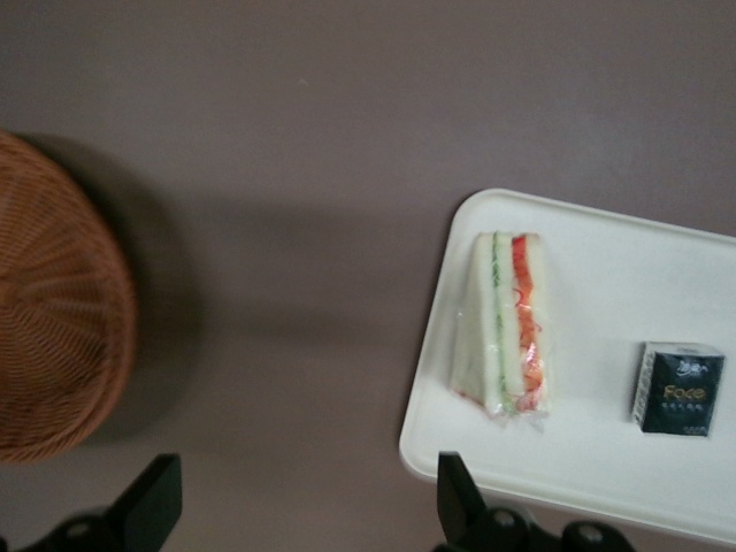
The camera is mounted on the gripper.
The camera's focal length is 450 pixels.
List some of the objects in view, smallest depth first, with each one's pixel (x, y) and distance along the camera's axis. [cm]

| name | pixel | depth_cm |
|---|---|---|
| wrapped sandwich | [499, 363] | 32.8 |
| small black box | [677, 386] | 35.6 |
| white tray | [616, 283] | 36.3 |
| brown wicker basket | [68, 305] | 38.9 |

